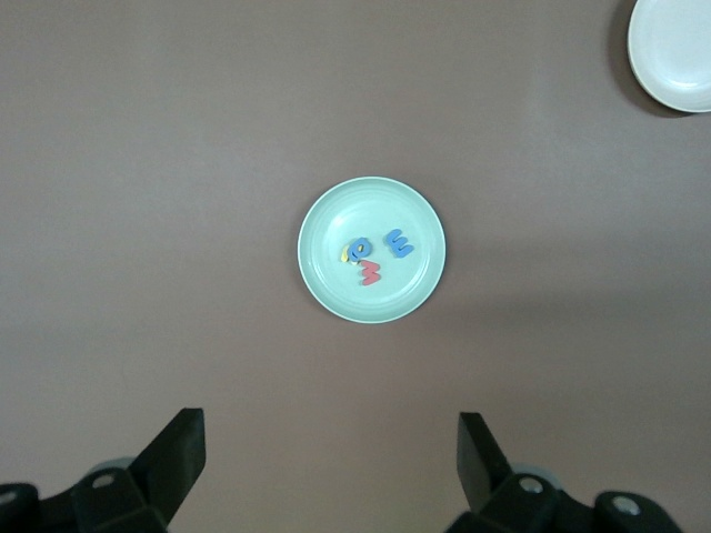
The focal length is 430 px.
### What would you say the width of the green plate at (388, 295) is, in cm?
Around 20.1 centimeters.

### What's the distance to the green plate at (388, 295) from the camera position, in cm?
Around 60.6 centimeters.

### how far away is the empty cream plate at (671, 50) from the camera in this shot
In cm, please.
Around 55.7 centimeters.

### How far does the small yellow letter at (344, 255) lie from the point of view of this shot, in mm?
Around 601 millimeters.

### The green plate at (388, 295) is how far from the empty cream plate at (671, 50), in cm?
Around 49.0 centimeters.

